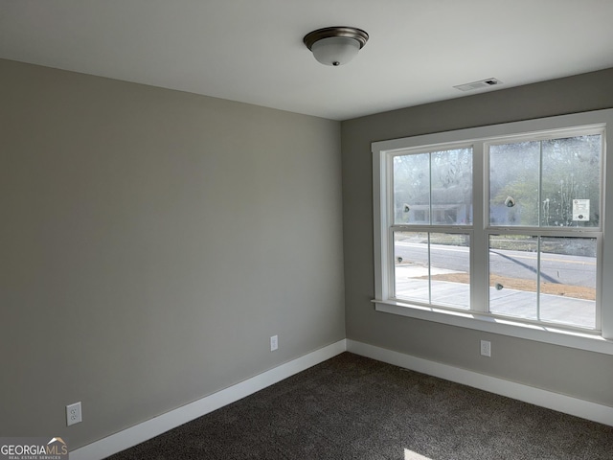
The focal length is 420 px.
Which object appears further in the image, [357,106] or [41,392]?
[357,106]

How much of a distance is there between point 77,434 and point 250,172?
214 cm

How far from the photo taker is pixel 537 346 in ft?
10.1

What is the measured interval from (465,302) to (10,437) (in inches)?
129

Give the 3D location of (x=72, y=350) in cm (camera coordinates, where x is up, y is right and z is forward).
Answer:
(-71, -139, 247)

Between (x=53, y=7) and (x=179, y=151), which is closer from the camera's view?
(x=53, y=7)

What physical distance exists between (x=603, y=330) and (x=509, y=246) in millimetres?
822

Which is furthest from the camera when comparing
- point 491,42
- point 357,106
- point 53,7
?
point 357,106

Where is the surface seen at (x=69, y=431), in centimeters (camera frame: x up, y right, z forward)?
(-119, -140, 246)

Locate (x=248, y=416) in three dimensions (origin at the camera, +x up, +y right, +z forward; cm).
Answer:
(-137, -43, 305)

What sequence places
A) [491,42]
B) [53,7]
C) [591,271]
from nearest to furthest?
[53,7] → [491,42] → [591,271]

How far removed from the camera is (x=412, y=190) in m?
3.85

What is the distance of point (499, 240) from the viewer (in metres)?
3.30

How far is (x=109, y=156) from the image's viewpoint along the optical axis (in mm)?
2602

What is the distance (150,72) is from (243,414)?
7.97ft

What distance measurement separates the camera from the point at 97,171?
255cm

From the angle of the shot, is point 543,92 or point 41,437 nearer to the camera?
point 41,437

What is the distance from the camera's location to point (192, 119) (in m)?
3.01

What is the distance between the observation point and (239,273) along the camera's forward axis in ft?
11.0

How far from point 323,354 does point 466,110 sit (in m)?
2.55

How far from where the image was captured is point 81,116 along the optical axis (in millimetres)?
2486

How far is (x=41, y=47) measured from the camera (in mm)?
2068

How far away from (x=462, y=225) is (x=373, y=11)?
7.23ft
